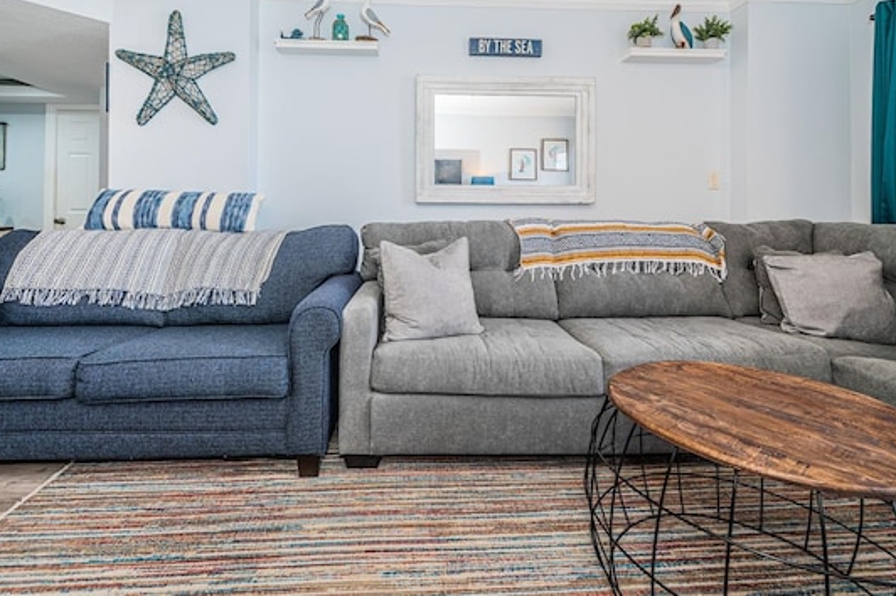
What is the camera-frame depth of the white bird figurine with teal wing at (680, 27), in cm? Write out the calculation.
Edges: (674, 5), (691, 48)
Actual size parallel to the image plane ≈ 28.3 cm
Size in pixels = √((691 − 674)² + (48 − 5)²) = 46 px
Focal length ≈ 530 px
Distance = focal length × actual size ÷ size in pixels = 530 × 28.3 ÷ 46 = 326.1 cm
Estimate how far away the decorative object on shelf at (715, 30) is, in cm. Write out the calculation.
Edges: (692, 27), (732, 27)
Actual size parallel to the image plane ≈ 24.4 cm
Size in pixels = 732 − 692 = 40 px
Distance = focal length × actual size ÷ size in pixels = 530 × 24.4 ÷ 40 = 323.3 cm
